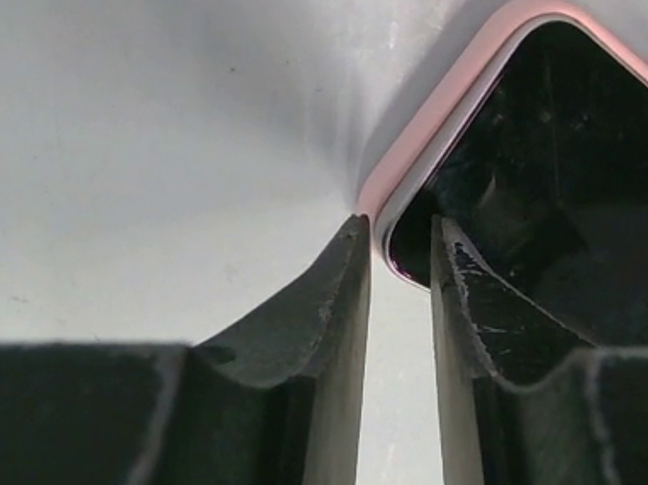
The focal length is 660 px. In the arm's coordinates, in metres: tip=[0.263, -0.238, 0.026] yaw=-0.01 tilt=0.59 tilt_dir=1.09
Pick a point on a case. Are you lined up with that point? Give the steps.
Case: pixel (436, 111)
Spot straight below the gripper: (387, 218)
Error right in the picture: about 0.015 m
Error up in the picture: about 0.023 m
Picture right, in the arm's axes = (cos(yaw), sin(yaw)) = (cos(-0.01), sin(-0.01)) = (1.000, -0.010)
Picture up, in the arm's axes = (-sin(yaw), cos(yaw)) = (0.010, 1.000)
Move = error right * picture right + error up * picture up = 0.015 * (1.000, -0.010) + 0.023 * (0.010, 1.000) = (0.015, 0.023) m
Goal = tip + move = (0.263, -0.238) + (0.015, 0.023) = (0.278, -0.215) m
Length of the move = sqrt(0.015^2 + 0.023^2) = 0.027 m
Lined up (within 0.02 m)? 0.027 >= 0.02, so no
